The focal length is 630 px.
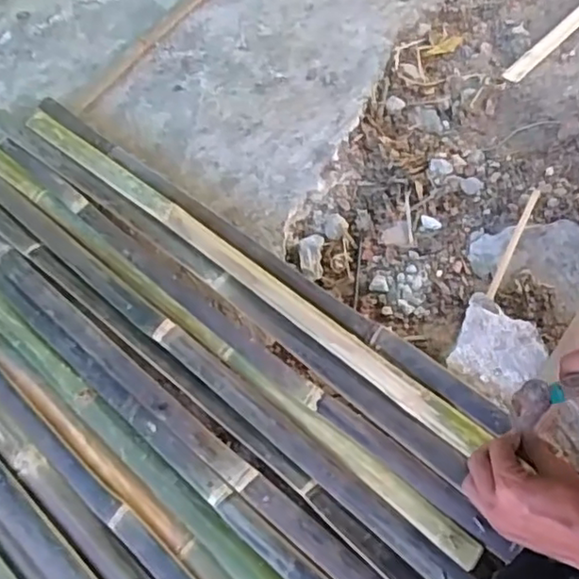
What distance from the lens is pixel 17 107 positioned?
3.661 feet

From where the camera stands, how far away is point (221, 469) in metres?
0.662

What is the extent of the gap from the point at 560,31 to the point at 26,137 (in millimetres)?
826

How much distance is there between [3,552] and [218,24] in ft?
2.705

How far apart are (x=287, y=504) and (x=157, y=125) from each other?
63.2 cm

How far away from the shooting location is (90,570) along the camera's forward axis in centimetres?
66.4

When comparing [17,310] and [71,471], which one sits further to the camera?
[17,310]

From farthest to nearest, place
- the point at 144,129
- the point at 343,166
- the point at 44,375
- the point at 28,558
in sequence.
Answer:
the point at 144,129, the point at 343,166, the point at 44,375, the point at 28,558

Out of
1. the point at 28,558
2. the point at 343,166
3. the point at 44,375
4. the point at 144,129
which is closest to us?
the point at 28,558

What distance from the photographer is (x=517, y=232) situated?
2.489 feet

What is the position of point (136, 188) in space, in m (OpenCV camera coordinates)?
(-0.192, -0.134, 0.891)

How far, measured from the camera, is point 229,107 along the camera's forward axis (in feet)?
3.247

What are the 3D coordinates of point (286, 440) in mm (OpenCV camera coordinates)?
(3, 155, 652)

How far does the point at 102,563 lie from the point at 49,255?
40.0 centimetres

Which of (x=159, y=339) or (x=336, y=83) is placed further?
(x=336, y=83)

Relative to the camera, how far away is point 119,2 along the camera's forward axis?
3.909 feet

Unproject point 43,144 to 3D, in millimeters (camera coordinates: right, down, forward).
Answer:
(-342, -209, 999)

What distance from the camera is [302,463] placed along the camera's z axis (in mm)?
636

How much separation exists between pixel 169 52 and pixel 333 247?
0.488 meters

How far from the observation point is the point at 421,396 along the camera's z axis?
24.53 inches

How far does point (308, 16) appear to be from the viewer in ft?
3.434

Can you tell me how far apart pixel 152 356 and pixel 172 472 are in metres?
0.140

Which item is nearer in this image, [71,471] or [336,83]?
[71,471]
